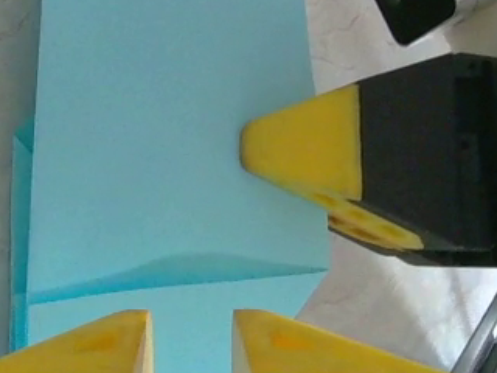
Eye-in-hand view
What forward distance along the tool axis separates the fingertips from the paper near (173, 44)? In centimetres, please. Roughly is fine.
Roughly 11 cm.

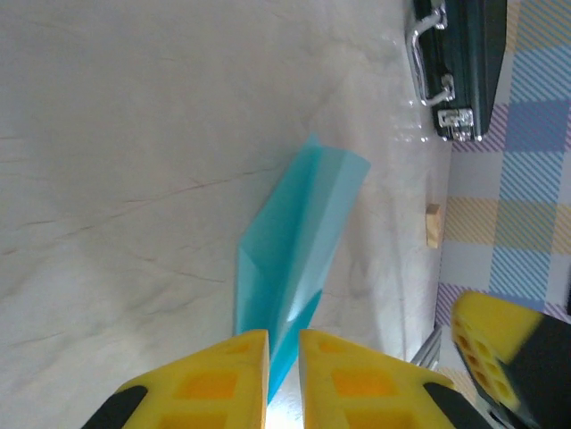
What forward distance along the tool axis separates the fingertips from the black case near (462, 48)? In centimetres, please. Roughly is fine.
Roughly 35 cm.

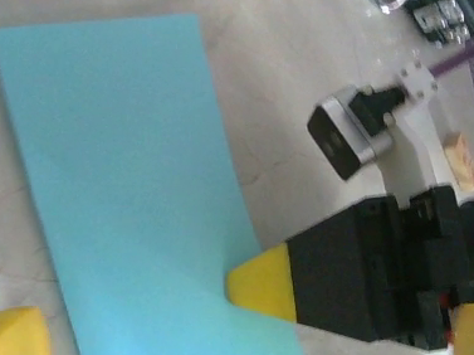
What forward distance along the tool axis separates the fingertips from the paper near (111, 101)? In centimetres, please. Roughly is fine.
Roughly 15 cm.

